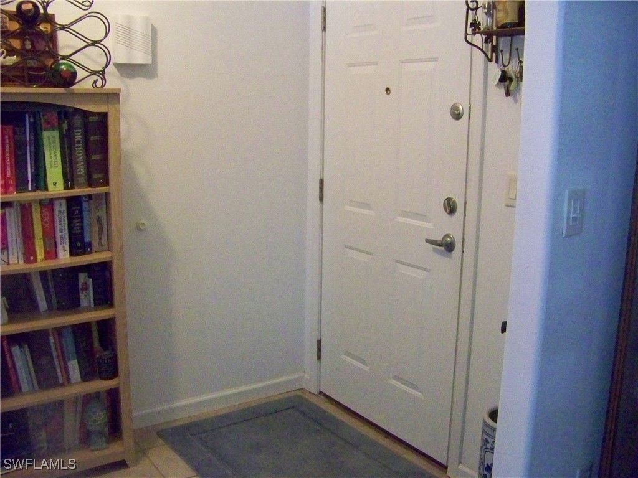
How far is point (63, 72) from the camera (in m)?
2.319
